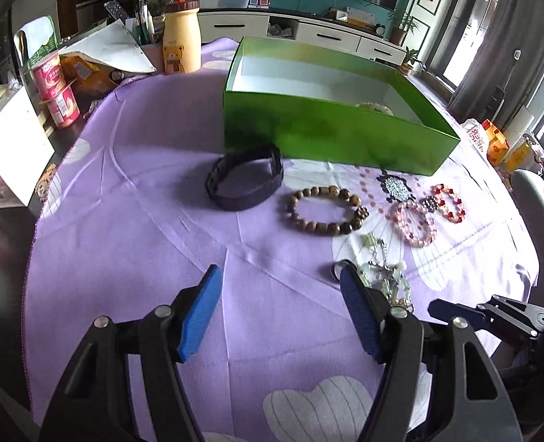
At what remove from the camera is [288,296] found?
0.515 ft

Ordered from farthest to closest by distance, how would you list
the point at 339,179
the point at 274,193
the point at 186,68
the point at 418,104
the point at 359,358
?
the point at 186,68 → the point at 418,104 → the point at 339,179 → the point at 274,193 → the point at 359,358

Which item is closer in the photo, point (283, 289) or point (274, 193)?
point (283, 289)

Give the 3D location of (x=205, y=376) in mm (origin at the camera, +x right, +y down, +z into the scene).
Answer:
(-45, 104, 119)

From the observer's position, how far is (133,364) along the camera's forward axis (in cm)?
11.2

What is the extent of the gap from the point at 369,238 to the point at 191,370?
179mm

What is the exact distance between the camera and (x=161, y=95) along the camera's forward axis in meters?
0.265

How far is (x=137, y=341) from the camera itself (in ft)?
0.213

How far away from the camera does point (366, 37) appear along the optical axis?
138.6 centimetres

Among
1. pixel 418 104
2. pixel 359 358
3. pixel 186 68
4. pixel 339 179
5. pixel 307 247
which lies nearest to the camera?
pixel 359 358

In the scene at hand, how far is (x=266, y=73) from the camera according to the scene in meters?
0.313

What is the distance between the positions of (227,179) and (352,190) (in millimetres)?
124

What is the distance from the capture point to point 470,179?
27.6cm

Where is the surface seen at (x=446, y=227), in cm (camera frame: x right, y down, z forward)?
(20.7, 1.1, 21.1)

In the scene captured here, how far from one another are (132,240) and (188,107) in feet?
0.624

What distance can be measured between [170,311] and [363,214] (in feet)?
0.578

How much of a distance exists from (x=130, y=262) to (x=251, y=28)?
1.870 m

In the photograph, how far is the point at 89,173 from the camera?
18.3 centimetres

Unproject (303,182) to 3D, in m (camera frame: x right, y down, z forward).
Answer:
(0.030, -0.037, 0.212)

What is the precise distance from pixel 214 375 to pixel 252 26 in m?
1.946

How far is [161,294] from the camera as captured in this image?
0.143 m

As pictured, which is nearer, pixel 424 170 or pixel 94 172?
pixel 94 172

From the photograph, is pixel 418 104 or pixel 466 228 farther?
pixel 418 104
